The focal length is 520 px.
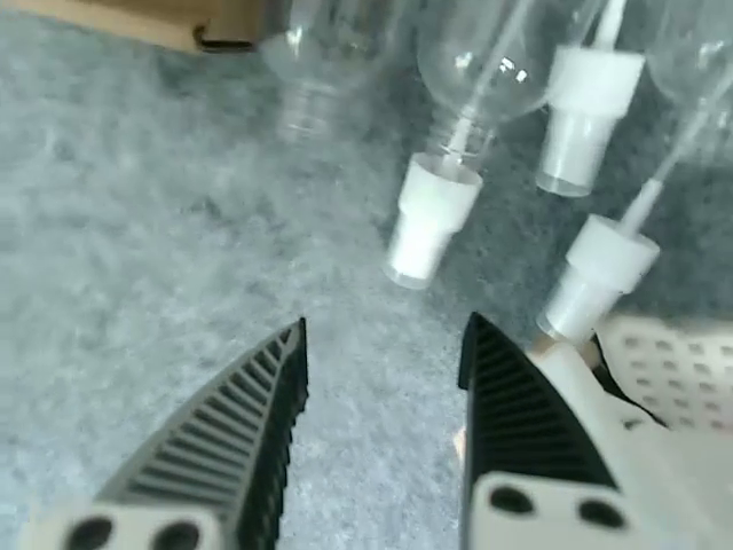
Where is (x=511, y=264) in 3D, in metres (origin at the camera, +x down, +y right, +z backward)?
(-0.003, 0.052, -0.179)

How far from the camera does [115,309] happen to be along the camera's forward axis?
18.9cm

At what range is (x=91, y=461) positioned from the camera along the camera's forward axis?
8.62 inches

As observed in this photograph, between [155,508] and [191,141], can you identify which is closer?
[155,508]

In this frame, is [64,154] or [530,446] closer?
[530,446]

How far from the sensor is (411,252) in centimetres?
16.1

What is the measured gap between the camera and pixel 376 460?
0.716ft

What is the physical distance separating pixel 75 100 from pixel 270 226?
70 mm

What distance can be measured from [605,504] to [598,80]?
4.16 inches

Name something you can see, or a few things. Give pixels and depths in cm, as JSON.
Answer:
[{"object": "bare-mouthed bottle", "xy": [304, 91], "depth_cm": 15.9}]

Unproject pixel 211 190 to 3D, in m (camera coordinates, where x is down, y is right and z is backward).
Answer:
(-0.027, -0.049, -0.171)

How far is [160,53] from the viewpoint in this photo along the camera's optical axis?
155mm

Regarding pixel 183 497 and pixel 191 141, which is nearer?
pixel 183 497

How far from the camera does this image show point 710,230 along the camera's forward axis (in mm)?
167

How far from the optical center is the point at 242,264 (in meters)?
0.181

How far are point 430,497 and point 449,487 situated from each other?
10 millimetres

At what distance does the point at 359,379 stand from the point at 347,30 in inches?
4.80

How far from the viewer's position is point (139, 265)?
0.182 metres
